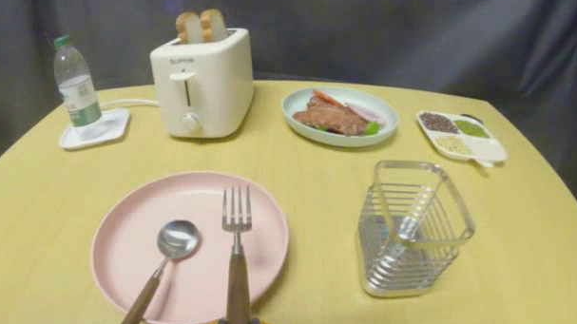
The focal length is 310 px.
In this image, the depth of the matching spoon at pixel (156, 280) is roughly 24.4 cm.
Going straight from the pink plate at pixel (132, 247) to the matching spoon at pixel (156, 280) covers 8.0 cm.
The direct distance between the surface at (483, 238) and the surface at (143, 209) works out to 43.2 cm.
